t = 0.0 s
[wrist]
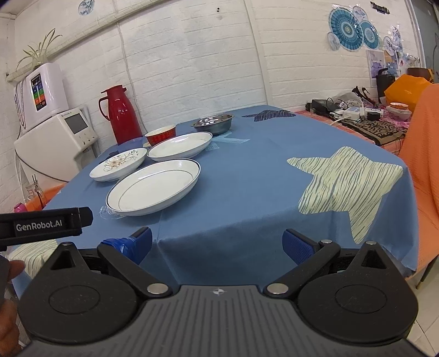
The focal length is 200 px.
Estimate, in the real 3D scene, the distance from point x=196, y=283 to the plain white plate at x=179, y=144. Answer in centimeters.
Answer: The distance is about 41.6 centimeters.
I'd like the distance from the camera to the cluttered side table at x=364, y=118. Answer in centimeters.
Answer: The camera is 78.6 centimeters from the cluttered side table at x=364, y=118.
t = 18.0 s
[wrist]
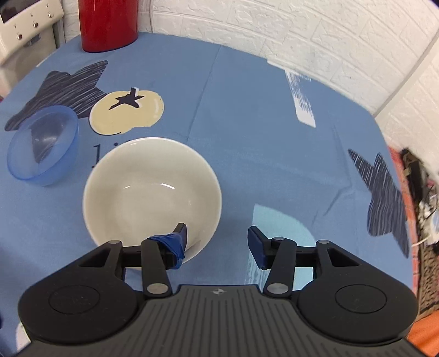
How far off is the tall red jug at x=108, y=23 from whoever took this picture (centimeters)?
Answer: The camera is 28.0 centimeters from the tall red jug at x=108, y=23.
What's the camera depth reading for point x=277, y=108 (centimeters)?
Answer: Around 32.7 centimeters.
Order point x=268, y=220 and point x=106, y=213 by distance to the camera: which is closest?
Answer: Point x=106, y=213 is the nearer one.
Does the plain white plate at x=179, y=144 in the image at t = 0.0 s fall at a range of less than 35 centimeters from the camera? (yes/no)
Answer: no
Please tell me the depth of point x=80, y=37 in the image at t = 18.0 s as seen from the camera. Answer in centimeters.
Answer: The camera is 34.6 centimeters from point x=80, y=37 in the image at t = 18.0 s.
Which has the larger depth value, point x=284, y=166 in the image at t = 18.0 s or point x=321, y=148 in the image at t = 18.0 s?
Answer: I'd go with point x=321, y=148 in the image at t = 18.0 s.
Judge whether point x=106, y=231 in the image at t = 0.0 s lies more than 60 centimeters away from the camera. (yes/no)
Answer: no
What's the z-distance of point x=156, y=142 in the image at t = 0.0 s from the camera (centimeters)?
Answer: Point x=156, y=142 in the image at t = 0.0 s sits about 61.9 centimeters away.
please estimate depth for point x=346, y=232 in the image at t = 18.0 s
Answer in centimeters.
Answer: The depth is 23.8 centimeters.
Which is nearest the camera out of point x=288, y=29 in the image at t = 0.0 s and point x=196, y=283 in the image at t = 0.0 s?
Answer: The nearer one is point x=196, y=283 in the image at t = 0.0 s.
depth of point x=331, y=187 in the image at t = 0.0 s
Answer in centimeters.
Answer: I'd estimate 25.9 centimeters.
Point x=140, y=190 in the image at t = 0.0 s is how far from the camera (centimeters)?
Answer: I'd say 37.2 centimeters.
